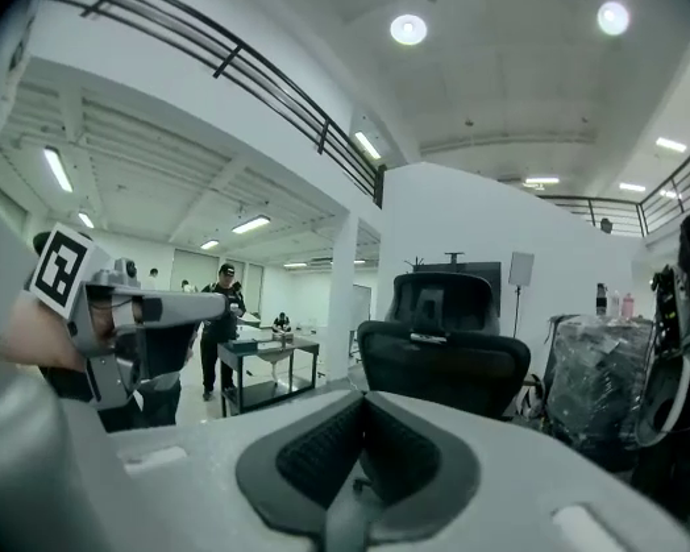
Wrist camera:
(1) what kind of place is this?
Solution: It's a large white indoor workspace with a high ceiling and a railed upper level.
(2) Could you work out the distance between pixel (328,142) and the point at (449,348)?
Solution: roughly 292 cm
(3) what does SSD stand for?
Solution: Solid-state drive
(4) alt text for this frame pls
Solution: Fisheye view from a gripper of a bright white workspace with a black mesh office chair and people in the background.
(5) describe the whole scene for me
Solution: A wide fisheye camera looks past dark gripper fingers into a bright white indoor space with a railed upper level. A black mesh-backed office chair stands in the middle, with something wrapped in clear plastic to its right. On the left there's a device with a black-and-white square marker, and behind it a person in dark clothes and a cap stands by a dark table.
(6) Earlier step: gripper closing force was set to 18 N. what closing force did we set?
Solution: The gripper closing force was set to 18 N.
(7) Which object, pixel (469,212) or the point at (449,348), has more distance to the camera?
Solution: pixel (469,212)
